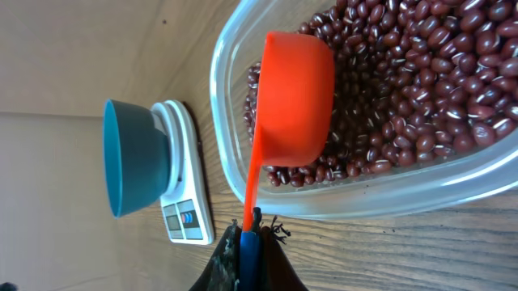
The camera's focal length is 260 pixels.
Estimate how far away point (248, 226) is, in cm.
8.3
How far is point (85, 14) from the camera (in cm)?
49.1
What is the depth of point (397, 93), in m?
0.119
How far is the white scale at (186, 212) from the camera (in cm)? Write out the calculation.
True size ≈ 20.6 cm
Edge pixels: (166, 101), (191, 243)
Apparent size = √((191 − 166)² + (243 − 101)²) = 144 px
Distance = focal length × true size / apparent size = 260 × 20.6 / 144 = 37.2 cm
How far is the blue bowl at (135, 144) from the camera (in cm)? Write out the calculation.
True size ≈ 13.8 cm
Edge pixels: (134, 105), (138, 209)
Apparent size = √((138 − 134)² + (209 − 105)²) = 104 px
Distance = focal length × true size / apparent size = 260 × 13.8 / 104 = 34.5 cm
